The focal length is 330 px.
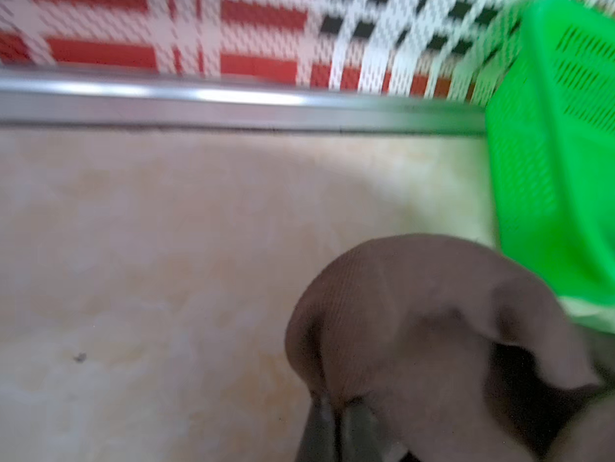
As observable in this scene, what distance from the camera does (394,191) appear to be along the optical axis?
27.8 centimetres

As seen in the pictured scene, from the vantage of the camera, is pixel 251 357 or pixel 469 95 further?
pixel 469 95

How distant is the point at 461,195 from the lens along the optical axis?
0.973 ft

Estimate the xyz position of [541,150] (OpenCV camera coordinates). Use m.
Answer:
(0.176, -0.057, 0.233)

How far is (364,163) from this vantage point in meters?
0.280

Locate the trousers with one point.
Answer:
[419, 320]

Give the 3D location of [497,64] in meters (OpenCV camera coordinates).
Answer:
(0.208, -0.170, 0.342)

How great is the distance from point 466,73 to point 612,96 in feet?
0.559

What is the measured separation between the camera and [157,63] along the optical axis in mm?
282

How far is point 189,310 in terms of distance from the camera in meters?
0.207

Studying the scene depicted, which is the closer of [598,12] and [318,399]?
[318,399]

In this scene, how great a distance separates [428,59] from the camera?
0.330m

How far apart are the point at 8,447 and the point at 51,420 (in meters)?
0.017

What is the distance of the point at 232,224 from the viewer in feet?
0.762

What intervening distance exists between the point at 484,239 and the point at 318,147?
16.6cm

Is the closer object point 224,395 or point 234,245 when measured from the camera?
point 224,395

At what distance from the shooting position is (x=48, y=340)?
18.6 cm

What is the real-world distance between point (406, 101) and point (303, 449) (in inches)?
13.15
